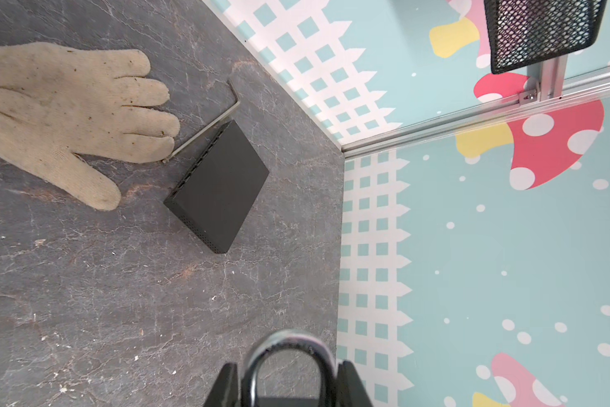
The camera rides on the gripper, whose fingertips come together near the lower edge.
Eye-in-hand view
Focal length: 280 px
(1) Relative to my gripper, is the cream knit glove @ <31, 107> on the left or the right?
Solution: left
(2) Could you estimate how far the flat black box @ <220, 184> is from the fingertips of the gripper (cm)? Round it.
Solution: 32 centimetres
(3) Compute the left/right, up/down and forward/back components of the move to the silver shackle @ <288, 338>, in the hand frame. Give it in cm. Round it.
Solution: right by 0 centimetres, up by 2 centimetres and back by 0 centimetres
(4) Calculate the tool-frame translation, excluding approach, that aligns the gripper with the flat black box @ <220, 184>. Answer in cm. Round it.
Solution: left by 8 centimetres and down by 4 centimetres
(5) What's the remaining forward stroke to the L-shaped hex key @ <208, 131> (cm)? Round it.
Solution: 36 centimetres
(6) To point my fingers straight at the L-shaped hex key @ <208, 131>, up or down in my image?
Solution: up
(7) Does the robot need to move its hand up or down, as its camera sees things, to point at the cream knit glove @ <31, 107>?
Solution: up
